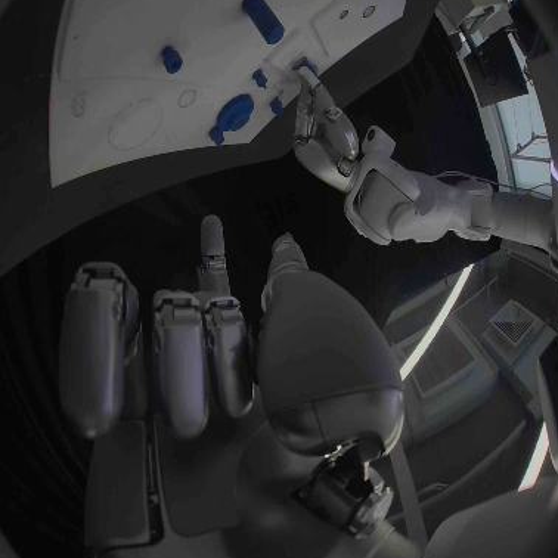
Q1. How much extra distance from the camera does the surface at (157, 142) have compared with the surface at (200, 58)?
A1. It's 0.078 meters deeper.

Q2. depth of the surface at (108, 195)
A2. It's about 0.207 meters away.

Q3. Find how much deeper the surface at (219, 98) is than the surface at (92, 174) in this image.
A3. 0.056 meters, approximately.

Q4. Which of these is closer to the viewer: the surface at (107, 158) or the surface at (112, 182)?
A4. It looks like the surface at (107, 158) is nearer.

